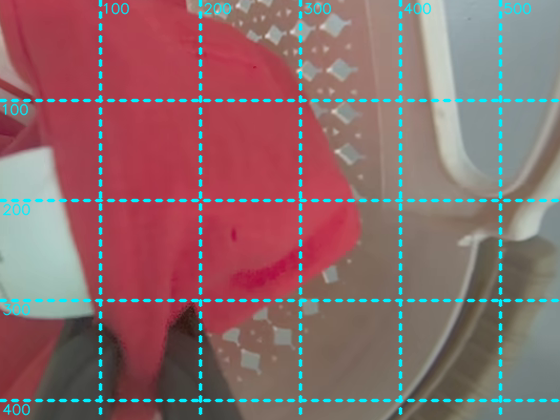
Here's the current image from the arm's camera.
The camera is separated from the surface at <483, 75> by 12 inches.
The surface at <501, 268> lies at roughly 4 inches from the camera.
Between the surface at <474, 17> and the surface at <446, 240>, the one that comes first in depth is the surface at <446, 240>.
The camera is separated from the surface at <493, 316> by 4 inches.
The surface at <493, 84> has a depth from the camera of 12 inches.
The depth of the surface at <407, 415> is 4 inches.
